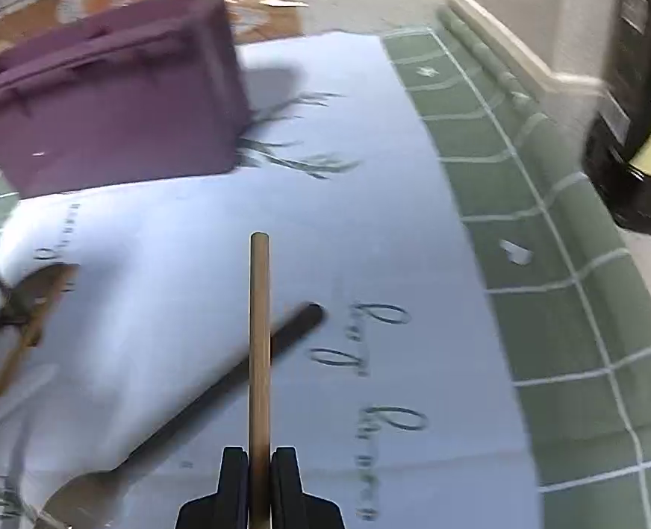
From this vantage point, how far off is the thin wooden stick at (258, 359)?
129 millimetres
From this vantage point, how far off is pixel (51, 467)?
160 millimetres
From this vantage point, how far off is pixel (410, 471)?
155 millimetres
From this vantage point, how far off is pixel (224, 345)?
197 millimetres
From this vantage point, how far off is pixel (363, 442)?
164 millimetres
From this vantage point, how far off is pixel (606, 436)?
153 millimetres
